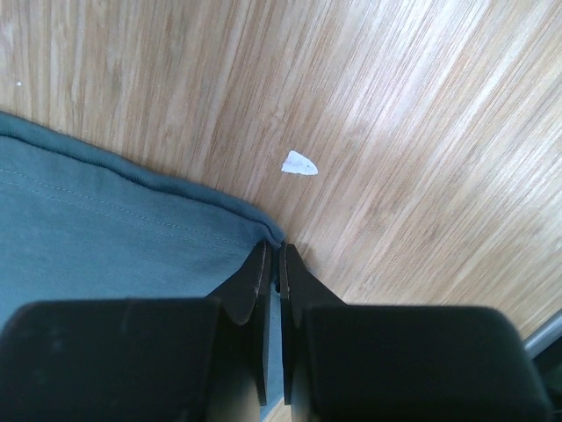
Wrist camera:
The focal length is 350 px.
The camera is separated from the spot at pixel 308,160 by 5 in.
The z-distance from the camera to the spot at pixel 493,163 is 5 in.
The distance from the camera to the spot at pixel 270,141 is 5 in.
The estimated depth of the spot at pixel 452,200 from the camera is 5 in.
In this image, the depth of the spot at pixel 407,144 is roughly 5 in.
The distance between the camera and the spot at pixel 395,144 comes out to 5 in.
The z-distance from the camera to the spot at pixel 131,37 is 4 in.
